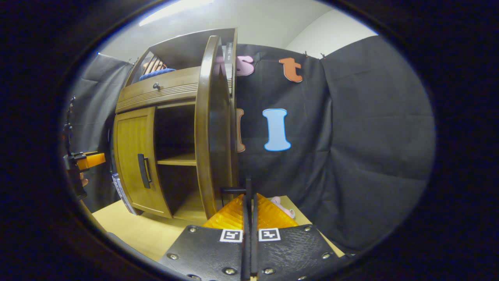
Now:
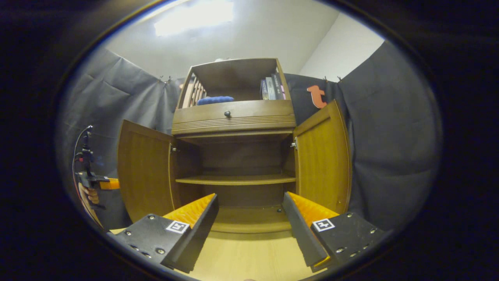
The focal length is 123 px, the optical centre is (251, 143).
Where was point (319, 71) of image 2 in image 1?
[303, 48]
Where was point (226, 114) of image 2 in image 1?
[155, 85]
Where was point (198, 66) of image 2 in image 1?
[156, 45]
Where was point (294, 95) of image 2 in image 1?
[262, 66]
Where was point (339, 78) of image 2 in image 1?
[322, 55]
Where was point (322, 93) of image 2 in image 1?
[297, 66]
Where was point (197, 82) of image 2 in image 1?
[155, 59]
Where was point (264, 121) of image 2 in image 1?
[190, 89]
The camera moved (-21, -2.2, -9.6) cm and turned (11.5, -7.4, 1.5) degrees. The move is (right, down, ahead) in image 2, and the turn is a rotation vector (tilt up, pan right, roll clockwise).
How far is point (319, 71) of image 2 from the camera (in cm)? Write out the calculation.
Match in image 1: (303, 48)
Lens distortion: too large to triangulate
Estimated depth ≈ 143.4 cm
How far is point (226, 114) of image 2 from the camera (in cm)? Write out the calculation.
Match in image 1: (155, 85)
Lens distortion: too large to triangulate
Estimated depth ≈ 48.4 cm
